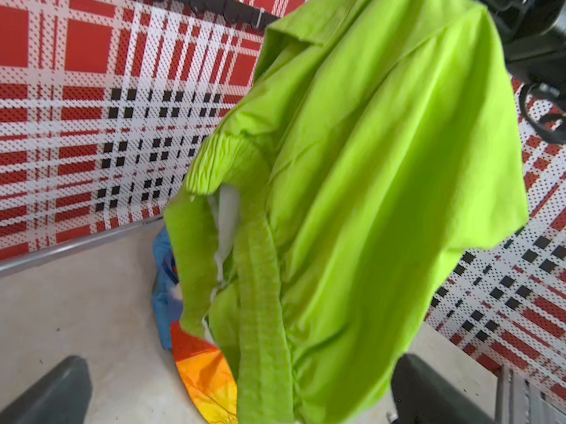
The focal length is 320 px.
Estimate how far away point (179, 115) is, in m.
0.69
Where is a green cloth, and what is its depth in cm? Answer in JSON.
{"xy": [366, 148], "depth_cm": 19.2}
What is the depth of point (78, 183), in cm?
60.2
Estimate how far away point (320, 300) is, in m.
0.19
